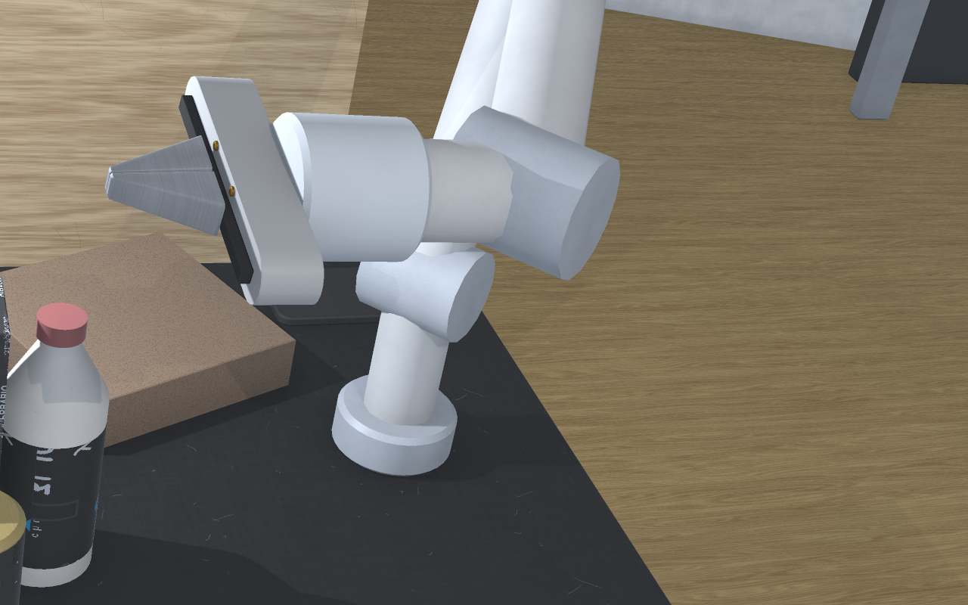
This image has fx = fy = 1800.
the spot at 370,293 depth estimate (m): 1.27
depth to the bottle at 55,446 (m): 1.09
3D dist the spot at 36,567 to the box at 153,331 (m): 0.25
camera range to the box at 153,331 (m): 1.35
